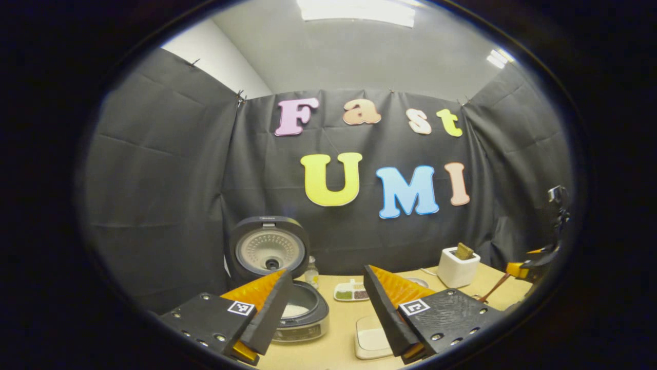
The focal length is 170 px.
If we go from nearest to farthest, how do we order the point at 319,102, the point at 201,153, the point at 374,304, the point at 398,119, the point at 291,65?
the point at 374,304 → the point at 201,153 → the point at 398,119 → the point at 319,102 → the point at 291,65

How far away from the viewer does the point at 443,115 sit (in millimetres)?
908

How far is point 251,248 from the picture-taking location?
17.23 inches

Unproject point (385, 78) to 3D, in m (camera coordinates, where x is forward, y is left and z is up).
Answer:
(2.070, -0.947, 2.060)

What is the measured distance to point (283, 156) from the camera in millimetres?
987

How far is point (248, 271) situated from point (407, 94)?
1.547 metres

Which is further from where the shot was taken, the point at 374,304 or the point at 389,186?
the point at 389,186

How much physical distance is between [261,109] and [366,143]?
873mm

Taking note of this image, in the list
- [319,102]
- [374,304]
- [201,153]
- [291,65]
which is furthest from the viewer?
[291,65]

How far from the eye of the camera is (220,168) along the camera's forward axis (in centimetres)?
95.2

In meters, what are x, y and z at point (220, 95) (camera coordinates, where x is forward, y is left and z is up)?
(0.882, 0.841, 0.807)

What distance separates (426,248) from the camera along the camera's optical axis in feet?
2.599

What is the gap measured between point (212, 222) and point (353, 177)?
36.13 inches

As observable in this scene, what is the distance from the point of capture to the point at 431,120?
0.915m

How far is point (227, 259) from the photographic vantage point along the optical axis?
0.847m

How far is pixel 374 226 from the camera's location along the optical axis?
849 millimetres

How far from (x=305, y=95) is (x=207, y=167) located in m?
0.935

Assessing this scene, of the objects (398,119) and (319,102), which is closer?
(398,119)

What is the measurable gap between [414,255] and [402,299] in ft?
3.062

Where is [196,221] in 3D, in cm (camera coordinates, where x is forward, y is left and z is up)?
(69.7, 75.5, -22.5)

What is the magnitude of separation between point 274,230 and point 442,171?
0.990m

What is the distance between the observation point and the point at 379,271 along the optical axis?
0.131m
